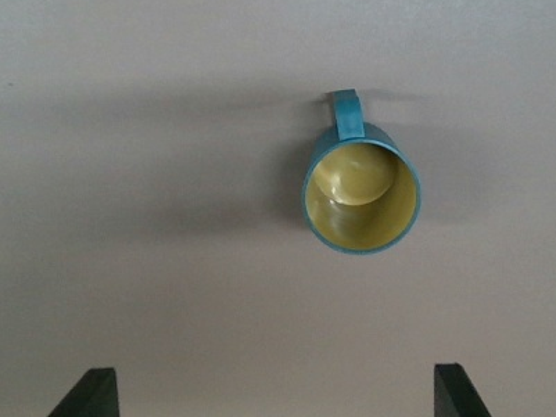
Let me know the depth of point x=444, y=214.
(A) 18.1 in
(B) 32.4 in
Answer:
(A) 18.1 in
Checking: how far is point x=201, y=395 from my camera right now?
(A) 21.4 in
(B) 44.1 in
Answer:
(A) 21.4 in
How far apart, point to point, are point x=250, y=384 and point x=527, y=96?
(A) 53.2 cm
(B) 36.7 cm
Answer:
(B) 36.7 cm
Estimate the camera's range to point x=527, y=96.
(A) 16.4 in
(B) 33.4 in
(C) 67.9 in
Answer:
(A) 16.4 in
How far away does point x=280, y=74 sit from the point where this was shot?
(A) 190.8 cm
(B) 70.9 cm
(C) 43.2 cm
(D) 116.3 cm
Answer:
(C) 43.2 cm
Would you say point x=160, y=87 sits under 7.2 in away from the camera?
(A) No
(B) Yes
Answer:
(A) No
